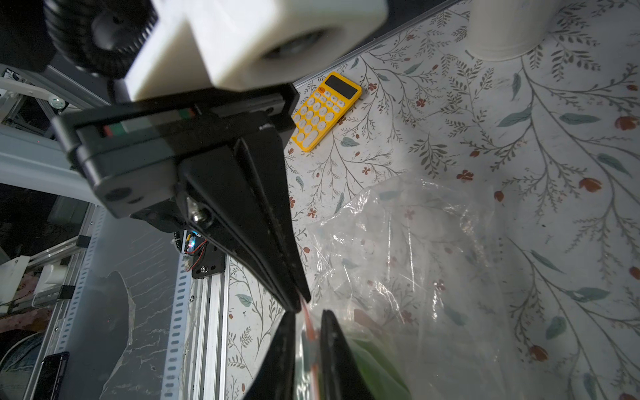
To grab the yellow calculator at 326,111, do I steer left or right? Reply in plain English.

Should be right.

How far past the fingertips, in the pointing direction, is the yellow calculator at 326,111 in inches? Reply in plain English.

About 14.0 in, forward only.

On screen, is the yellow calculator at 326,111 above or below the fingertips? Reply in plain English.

The yellow calculator at 326,111 appears above the fingertips in the image.

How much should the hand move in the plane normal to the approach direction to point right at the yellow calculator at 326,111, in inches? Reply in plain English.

It's 1.0 in right and 1.4 in up in the gripper's frame.

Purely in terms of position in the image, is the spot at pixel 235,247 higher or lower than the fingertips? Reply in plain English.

In the image, the spot at pixel 235,247 appears higher than the fingertips.

